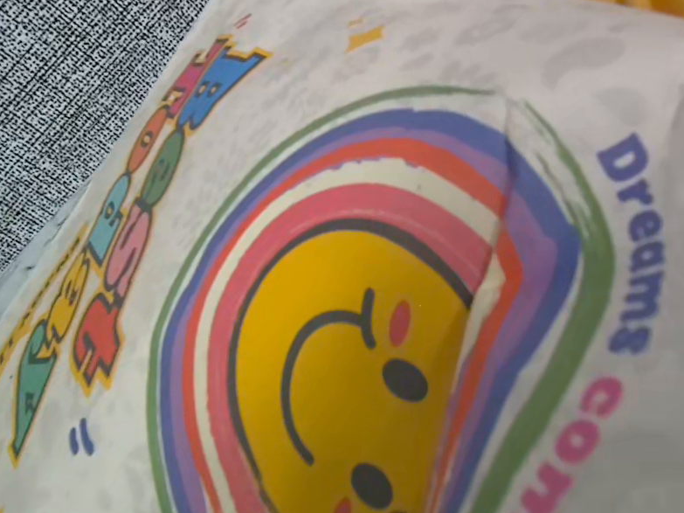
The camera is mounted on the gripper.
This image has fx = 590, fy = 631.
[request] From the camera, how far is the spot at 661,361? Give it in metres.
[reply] About 0.067 m.
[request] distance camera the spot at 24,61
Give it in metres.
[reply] Its depth is about 0.481 m.
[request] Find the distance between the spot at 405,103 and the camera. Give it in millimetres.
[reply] 117 mm.
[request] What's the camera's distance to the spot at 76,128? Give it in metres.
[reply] About 0.525 m from the camera.
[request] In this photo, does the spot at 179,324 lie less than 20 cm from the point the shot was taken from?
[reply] Yes
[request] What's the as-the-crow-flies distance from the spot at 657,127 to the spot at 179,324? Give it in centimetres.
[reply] Best guess: 10.8 cm.
